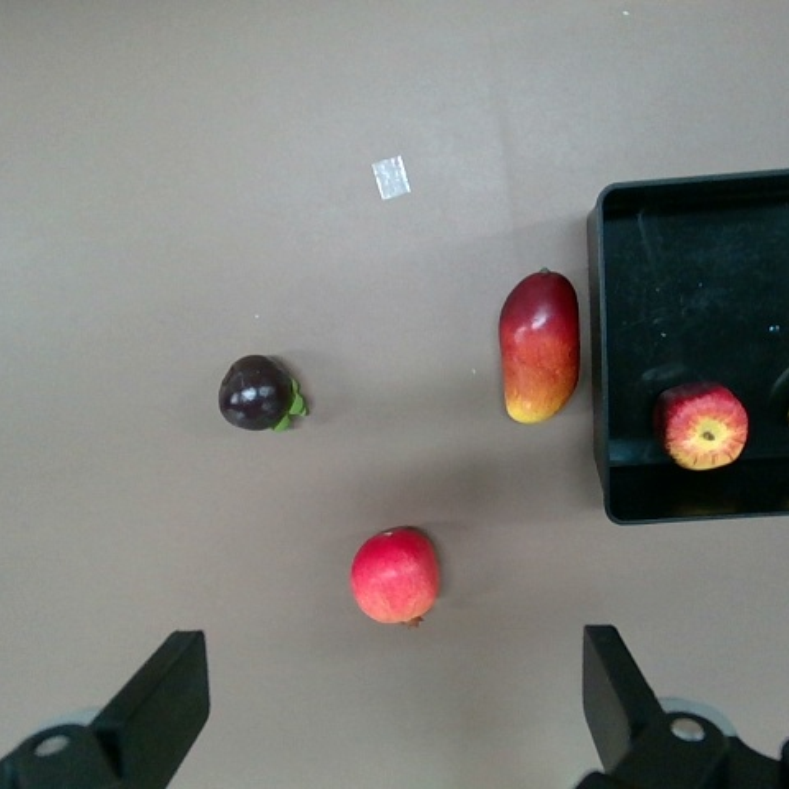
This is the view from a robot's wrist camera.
Q1. will need to grip the pomegranate, how wide is it
I need it in cm.
A1. 7.6 cm

Q2. camera to the pomegranate distance pls
I need it in cm.
A2. 52.9 cm

